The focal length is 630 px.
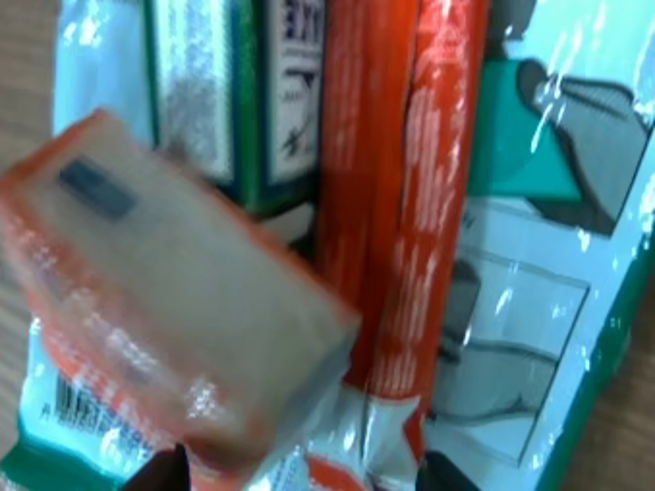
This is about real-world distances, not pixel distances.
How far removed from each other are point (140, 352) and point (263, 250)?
0.02 metres

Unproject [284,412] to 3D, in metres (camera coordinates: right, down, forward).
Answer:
(-0.006, 0.023, 0.086)

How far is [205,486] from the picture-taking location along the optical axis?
0.10 metres

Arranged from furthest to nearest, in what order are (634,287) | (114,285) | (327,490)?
(327,490) > (634,287) > (114,285)

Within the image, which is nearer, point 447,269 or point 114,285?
point 114,285

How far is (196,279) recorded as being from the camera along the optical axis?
8.7cm

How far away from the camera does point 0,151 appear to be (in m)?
0.18

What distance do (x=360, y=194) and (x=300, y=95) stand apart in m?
0.02

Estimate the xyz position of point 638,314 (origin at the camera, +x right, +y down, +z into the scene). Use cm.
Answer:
(5.9, 1.3, 12.0)

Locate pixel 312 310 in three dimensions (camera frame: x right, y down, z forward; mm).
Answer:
(-2, 9, 91)

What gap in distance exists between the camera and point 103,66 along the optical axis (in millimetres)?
136

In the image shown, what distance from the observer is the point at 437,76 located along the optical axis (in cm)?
10.2

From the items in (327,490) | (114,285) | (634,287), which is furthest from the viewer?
(327,490)

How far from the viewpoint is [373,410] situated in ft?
0.39

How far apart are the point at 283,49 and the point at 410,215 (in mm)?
35

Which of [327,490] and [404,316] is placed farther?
[327,490]

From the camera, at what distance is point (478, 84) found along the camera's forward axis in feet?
0.34

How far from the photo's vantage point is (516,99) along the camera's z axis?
0.349 feet

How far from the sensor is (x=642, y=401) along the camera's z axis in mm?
124

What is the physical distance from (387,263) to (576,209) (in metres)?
0.03

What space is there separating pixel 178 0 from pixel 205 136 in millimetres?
22

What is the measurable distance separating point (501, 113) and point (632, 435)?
70 millimetres

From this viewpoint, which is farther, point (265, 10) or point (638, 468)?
point (638, 468)
